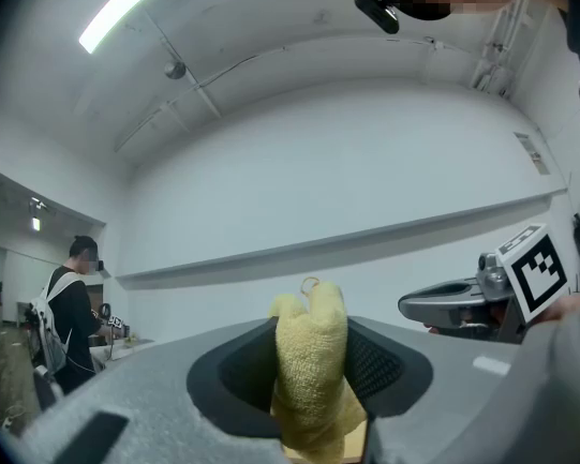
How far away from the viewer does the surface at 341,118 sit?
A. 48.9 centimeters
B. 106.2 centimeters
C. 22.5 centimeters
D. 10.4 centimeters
B
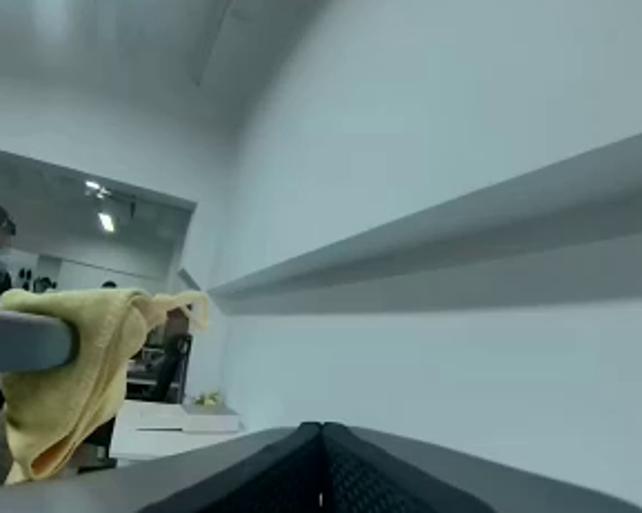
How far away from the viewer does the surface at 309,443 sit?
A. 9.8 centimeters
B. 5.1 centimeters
A
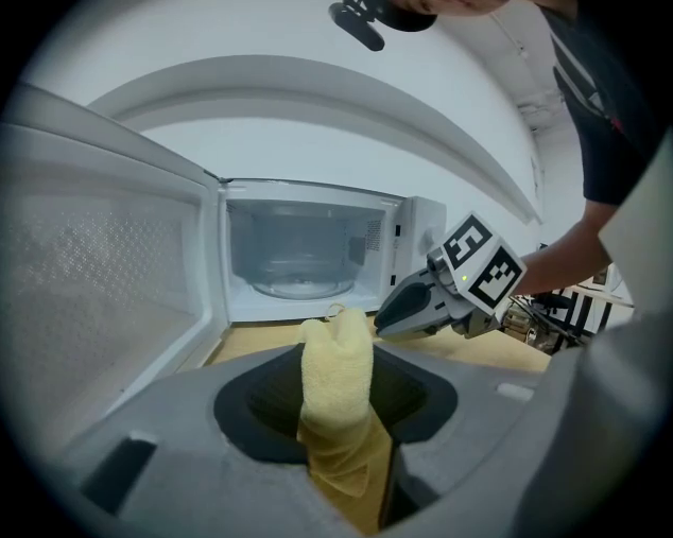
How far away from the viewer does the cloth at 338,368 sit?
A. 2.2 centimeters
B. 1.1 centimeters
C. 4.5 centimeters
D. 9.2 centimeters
D
